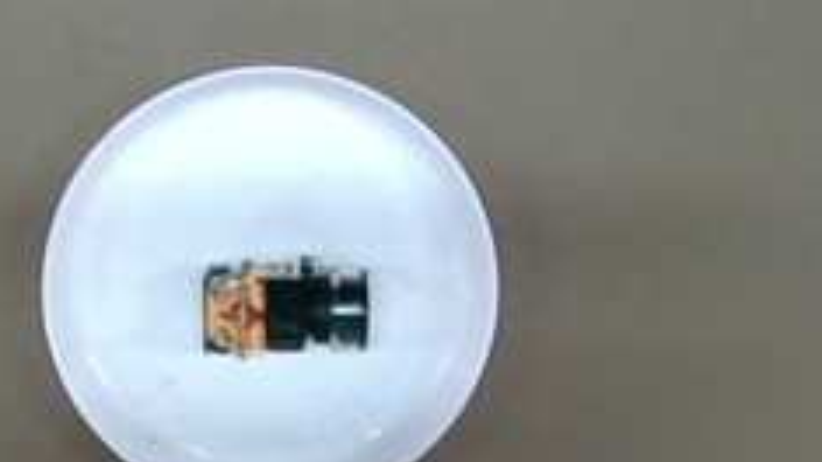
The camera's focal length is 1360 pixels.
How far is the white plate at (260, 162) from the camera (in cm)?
55.2
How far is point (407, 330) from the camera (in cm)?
56.0
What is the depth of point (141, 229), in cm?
55.0
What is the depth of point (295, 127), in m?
0.540
